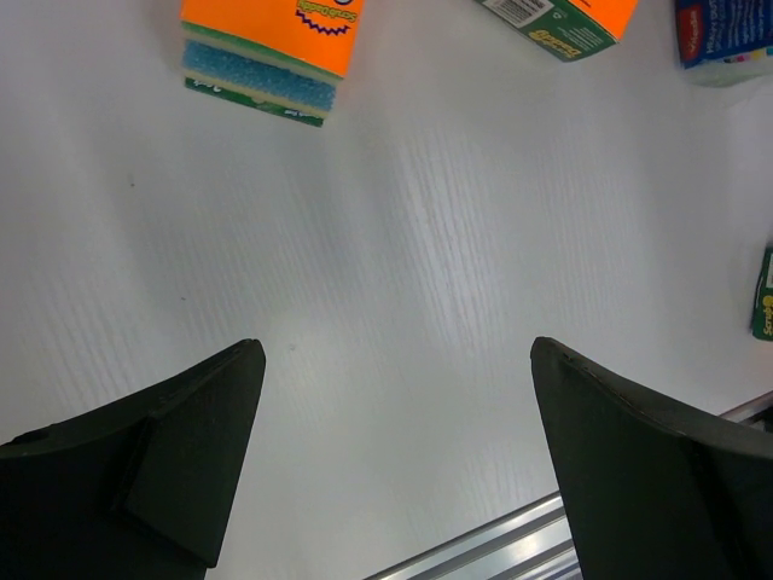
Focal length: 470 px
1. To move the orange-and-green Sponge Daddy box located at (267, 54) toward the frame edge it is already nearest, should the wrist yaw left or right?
Right
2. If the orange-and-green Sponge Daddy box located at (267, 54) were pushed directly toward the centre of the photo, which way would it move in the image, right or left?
Right
